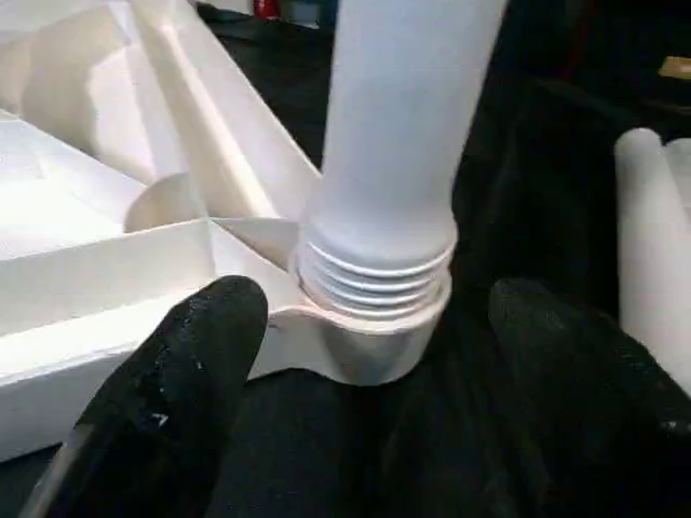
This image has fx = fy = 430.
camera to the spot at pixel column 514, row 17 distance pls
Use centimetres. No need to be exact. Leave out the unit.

52

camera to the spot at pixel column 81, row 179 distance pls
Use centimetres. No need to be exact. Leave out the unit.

21

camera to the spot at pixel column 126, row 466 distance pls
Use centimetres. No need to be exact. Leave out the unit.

6

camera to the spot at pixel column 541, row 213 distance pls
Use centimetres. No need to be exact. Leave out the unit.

25

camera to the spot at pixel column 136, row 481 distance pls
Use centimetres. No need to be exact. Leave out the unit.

6

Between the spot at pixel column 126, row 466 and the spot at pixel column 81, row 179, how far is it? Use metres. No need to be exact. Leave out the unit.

0.19

